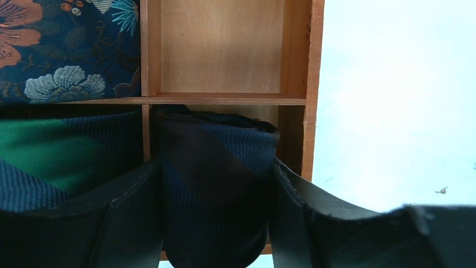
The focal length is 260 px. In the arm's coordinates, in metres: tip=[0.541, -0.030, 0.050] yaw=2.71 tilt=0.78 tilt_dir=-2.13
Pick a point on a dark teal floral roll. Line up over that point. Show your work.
Dark teal floral roll: pixel (57, 28)
Where the gripper would land: (217, 157)
Error right in the image ≈ -0.059 m
Error up in the image ≈ 0.057 m
Image right, in the arm's axes = (cos(yaw), sin(yaw)) = (cos(2.71), sin(2.71)) = (-0.908, 0.418)
Image up, in the arm's axes = (-sin(yaw), cos(yaw)) = (-0.418, -0.908)
Move = error right × image right + error up × image up = -0.059 × (-0.908, 0.418) + 0.057 × (-0.418, -0.908) = (0.030, -0.076) m
Target = tip + move = (0.541, -0.030) + (0.030, -0.076) = (0.571, -0.106) m
Distance to move = √(0.030² + (-0.076)²) = 0.082 m
Already lined up (within 0.02 m)? 0.082 ≥ 0.02, so no
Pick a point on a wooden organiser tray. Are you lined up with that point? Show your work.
Wooden organiser tray: pixel (232, 32)
Where the gripper would land: (217, 157)
Error right in the image ≈ 0.012 m
Error up in the image ≈ 0.076 m
Image right, in the arm's axes = (cos(yaw), sin(yaw)) = (cos(2.71), sin(2.71)) = (-0.908, 0.418)
Image up, in the arm's axes = (-sin(yaw), cos(yaw)) = (-0.418, -0.908)
Move = error right × image right + error up × image up = 0.012 × (-0.908, 0.418) + 0.076 × (-0.418, -0.908) = (-0.043, -0.064) m
Target = tip + move = (0.541, -0.030) + (-0.043, -0.064) = (0.498, -0.094) m
Distance to move = √((-0.043)² + (-0.064)²) = 0.077 m
Lined up (within 0.02 m)? 0.077 ≥ 0.02, so no
